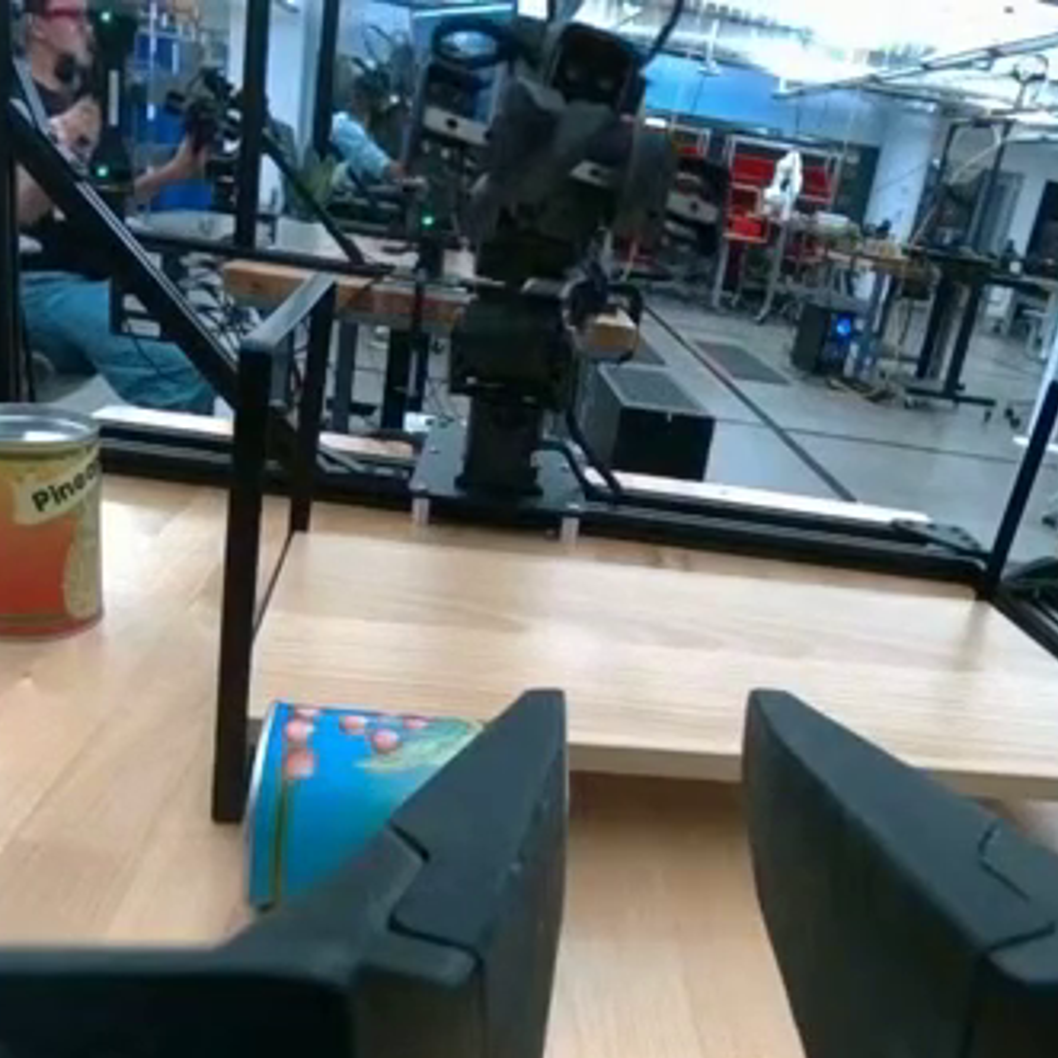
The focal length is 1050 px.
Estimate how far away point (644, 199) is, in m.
0.545
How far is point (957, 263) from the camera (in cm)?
408.3
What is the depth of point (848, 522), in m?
0.837
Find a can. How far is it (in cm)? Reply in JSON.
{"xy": [27, 445], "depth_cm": 45.9}
